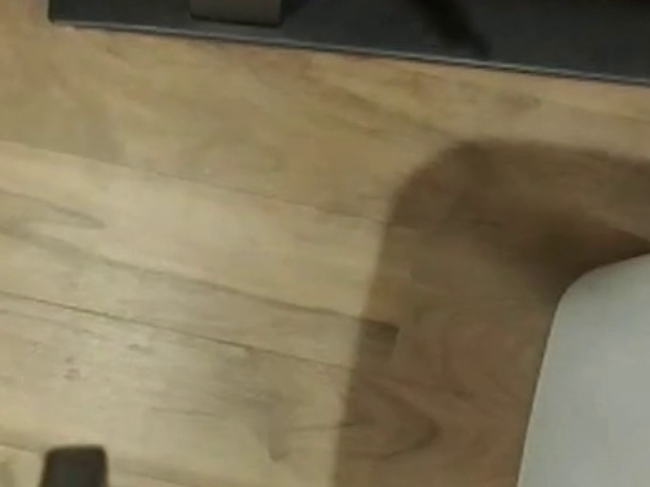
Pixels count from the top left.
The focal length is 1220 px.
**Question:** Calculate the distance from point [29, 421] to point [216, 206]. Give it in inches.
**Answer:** 11.7 inches

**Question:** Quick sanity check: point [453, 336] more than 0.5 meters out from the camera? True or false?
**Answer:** True

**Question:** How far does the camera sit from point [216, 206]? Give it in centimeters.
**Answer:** 126.0 centimeters

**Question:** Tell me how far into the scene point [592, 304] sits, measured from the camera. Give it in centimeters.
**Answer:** 112.2 centimeters

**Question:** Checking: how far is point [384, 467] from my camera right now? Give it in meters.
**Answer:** 1.262 meters

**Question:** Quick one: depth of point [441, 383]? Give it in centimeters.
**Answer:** 127.0 centimeters

